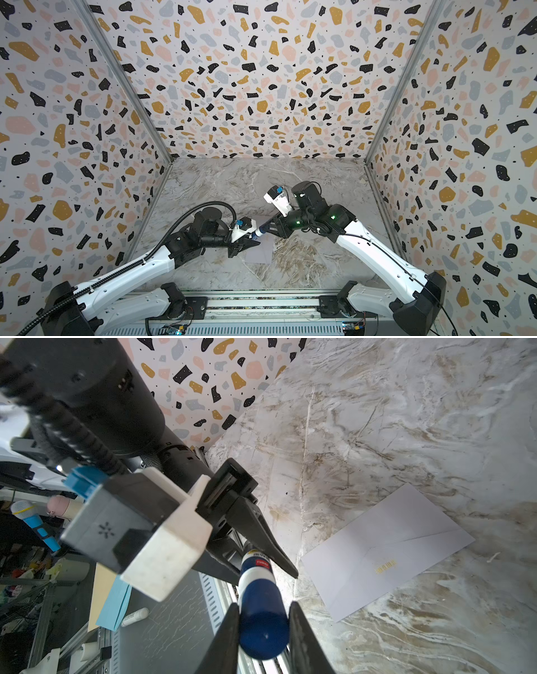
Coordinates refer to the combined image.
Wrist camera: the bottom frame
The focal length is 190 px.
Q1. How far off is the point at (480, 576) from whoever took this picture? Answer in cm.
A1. I'd say 23.8 cm.

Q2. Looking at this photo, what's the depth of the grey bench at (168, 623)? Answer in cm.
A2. The camera is 46.8 cm from the grey bench at (168, 623).

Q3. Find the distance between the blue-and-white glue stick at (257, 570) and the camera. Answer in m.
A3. Depth: 0.119 m.

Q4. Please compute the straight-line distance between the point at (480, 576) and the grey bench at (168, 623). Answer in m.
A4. Around 0.591 m, point to point.

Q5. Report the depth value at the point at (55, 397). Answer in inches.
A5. Depth: 3.9 in.

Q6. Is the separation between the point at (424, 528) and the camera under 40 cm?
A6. yes

